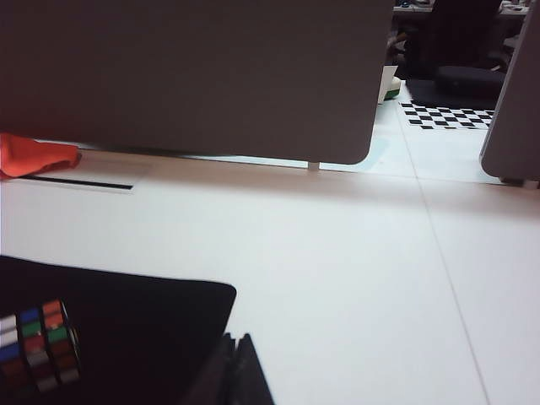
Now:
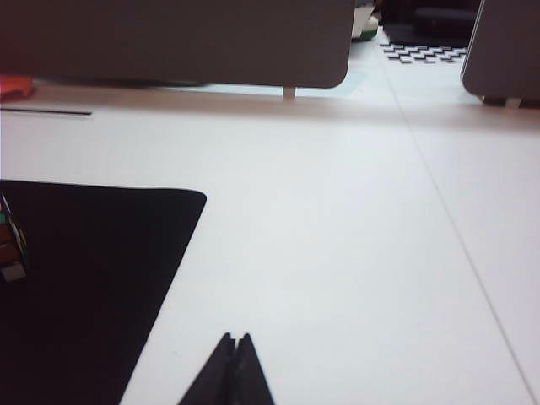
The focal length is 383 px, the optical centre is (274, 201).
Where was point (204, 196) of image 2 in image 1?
[234, 289]
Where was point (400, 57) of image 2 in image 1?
[421, 121]
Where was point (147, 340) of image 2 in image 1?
out of view
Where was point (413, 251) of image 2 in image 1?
[427, 363]
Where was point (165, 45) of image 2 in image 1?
[201, 123]
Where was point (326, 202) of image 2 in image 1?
[347, 300]
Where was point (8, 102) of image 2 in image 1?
[56, 171]
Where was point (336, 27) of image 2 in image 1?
[359, 113]
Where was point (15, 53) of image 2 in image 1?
[64, 123]
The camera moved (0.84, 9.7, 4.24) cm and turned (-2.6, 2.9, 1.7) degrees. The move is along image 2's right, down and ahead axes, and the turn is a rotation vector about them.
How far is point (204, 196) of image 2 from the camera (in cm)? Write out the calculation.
Same point in image 1: (234, 289)
Lens distortion: small
Without the rotation = (234, 289) rotated by (2.6, -2.9, -1.7) degrees = (217, 273)
Disparity in y = 273 - 196 = 77 px
Pixels from centre = 273 - 201 = 72 px
Depth = (focal length * move down - pixels from centre * move ahead) / disparity = (383 * 9.7 - 72 * 4.24) / 77 = (3715.1 - 305.28) / 77 = 3409.82 / 77 = 44.3 cm
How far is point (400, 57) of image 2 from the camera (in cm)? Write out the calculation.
Same point in image 1: (421, 121)
Lens distortion: small
Without the rotation = (421, 121) rotated by (2.6, -2.9, -1.7) degrees = (398, 100)
Disparity in y = 100 - 57 = 43 px
Pixels from centre = 100 - 201 = -101 px
Depth = (focal length * move down - pixels from centre * move ahead) / disparity = (383 * 9.7 - (-101) * 4.24) / 43 = (3715.1 - (-428.24)) / 43 = 4143.34 / 43 = 96.4 cm
